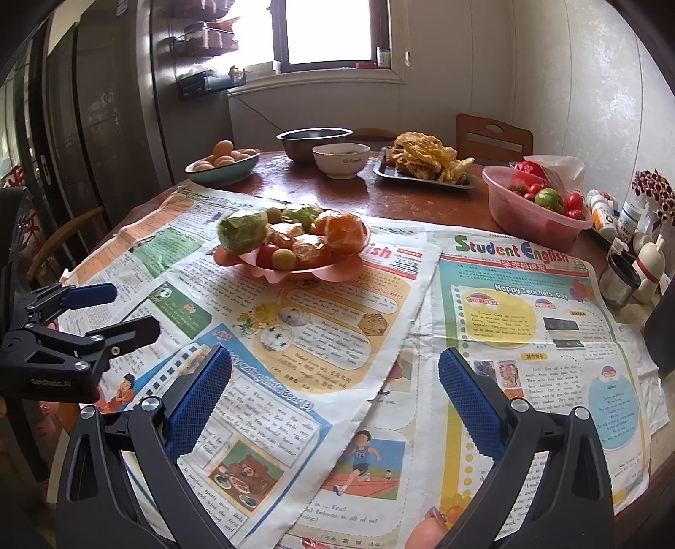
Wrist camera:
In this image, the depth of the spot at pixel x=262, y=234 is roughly 255 millimetres.
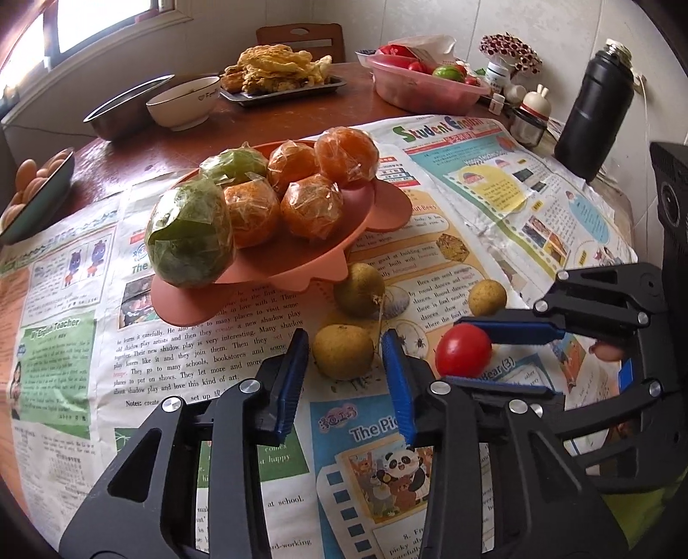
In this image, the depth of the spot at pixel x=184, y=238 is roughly 86 millimetres.
